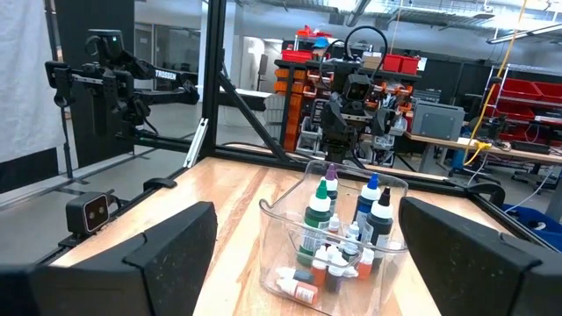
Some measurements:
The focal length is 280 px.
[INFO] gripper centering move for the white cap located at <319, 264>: Right by 0.028m, down by 0.154m
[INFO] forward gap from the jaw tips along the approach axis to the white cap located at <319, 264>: 0.145m
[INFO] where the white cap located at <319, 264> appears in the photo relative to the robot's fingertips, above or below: Below
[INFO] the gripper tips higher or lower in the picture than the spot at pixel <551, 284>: Higher
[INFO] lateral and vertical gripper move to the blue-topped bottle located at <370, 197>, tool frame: Right by 0.114m, down by 0.136m
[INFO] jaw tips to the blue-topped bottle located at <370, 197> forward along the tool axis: 0.263m
